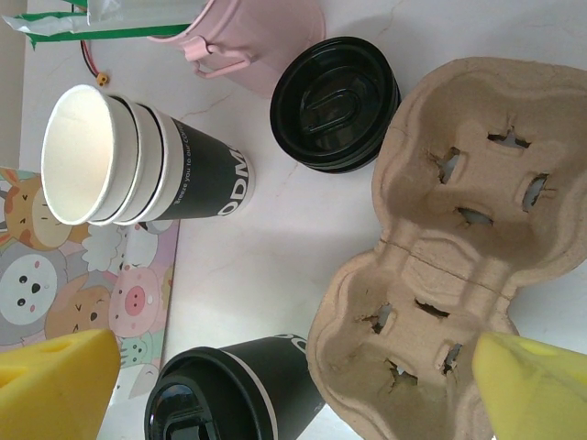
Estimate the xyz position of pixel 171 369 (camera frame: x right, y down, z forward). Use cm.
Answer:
(-7.3, 9.2, 22.0)

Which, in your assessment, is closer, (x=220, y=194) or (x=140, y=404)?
(x=220, y=194)

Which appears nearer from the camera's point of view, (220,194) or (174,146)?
(174,146)

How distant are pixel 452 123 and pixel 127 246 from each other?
0.917 feet

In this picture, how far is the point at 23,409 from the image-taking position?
0.064m

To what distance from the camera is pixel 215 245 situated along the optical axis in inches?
13.82

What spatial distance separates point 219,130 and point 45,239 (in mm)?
176

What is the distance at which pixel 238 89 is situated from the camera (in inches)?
13.50

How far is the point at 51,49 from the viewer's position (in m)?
0.551

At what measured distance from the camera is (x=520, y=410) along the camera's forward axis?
0.077 metres

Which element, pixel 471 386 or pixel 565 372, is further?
pixel 471 386

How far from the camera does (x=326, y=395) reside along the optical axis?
21.6 centimetres

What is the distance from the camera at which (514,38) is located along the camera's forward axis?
22.2 centimetres

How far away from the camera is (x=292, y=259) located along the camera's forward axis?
0.303 meters

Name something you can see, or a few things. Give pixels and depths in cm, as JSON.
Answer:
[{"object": "coffee", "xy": [229, 395], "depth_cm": 18.7}]

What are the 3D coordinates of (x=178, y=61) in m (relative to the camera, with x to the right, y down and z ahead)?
(-0.124, -0.173, 0.392)

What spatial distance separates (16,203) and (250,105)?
0.653 feet

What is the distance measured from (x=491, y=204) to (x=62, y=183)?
0.914 ft
